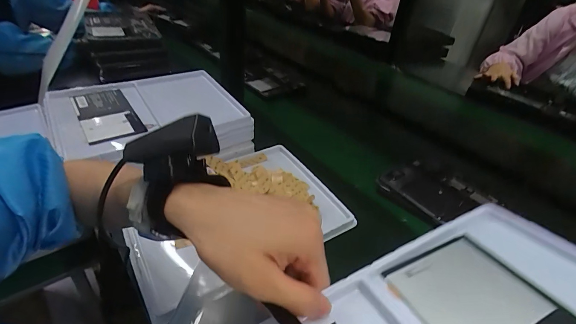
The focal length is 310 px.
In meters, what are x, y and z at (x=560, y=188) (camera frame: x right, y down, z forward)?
(0.829, 0.081, 0.950)

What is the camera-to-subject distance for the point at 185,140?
0.775ft

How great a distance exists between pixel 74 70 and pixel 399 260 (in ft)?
3.773

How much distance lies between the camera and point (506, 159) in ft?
3.303

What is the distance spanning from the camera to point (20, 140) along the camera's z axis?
28.1 centimetres

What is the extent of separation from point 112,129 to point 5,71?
706mm

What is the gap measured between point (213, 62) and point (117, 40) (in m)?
0.356

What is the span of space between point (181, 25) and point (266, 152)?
3.160 ft

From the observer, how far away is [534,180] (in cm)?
98.1

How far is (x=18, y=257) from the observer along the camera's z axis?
291 mm

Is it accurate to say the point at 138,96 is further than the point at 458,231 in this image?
Yes

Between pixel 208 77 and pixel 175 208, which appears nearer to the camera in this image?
pixel 175 208

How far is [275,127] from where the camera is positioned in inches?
33.18

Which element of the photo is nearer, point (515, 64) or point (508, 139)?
point (508, 139)

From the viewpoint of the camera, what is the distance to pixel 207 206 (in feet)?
0.733

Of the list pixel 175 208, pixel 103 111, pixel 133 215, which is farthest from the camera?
pixel 103 111

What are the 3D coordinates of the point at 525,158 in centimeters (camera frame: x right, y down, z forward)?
(74.5, -1.0, 97.7)

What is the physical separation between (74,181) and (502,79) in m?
1.193

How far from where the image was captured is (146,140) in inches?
9.81

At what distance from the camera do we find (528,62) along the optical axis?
1112 millimetres

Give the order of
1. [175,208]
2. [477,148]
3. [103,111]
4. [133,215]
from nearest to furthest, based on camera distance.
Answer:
[175,208], [133,215], [103,111], [477,148]

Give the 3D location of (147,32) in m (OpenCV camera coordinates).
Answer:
(-0.386, -0.357, 0.859)

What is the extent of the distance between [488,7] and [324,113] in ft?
6.114
